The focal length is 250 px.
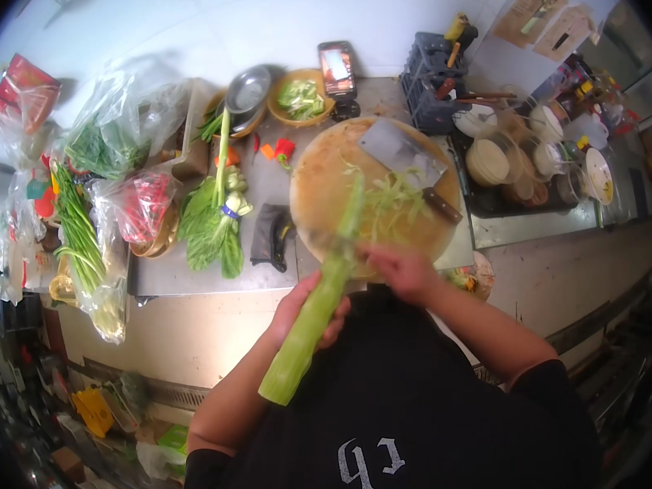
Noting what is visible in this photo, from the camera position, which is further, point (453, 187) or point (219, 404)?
point (453, 187)

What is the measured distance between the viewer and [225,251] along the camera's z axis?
613mm

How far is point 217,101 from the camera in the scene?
1.969 ft

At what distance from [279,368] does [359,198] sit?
30.7cm

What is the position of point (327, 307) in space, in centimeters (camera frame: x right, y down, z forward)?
(0.1, 7.8, 30.9)

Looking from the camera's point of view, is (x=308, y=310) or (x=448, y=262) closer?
(x=308, y=310)

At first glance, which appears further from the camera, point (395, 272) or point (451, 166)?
point (451, 166)

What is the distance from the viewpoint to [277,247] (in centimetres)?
59.5

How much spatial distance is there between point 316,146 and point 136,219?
1.618 ft

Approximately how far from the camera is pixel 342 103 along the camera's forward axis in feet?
2.102

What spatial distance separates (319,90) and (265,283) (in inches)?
21.51

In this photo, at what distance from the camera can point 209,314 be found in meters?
1.404

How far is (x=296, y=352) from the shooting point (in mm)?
267

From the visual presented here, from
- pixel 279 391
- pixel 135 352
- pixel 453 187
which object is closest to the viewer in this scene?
pixel 279 391

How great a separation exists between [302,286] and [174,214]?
462 millimetres

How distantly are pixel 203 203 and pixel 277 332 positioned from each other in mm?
410

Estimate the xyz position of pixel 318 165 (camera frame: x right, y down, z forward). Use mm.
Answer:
(-19, -196, 607)

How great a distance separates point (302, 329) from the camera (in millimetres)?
287

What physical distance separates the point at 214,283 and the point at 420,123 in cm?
69.9

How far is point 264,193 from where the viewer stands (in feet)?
2.076

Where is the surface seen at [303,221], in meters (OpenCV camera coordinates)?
(-0.053, -0.055, 0.598)

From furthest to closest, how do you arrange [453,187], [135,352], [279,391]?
[135,352], [453,187], [279,391]

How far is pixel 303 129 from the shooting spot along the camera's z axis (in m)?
0.639
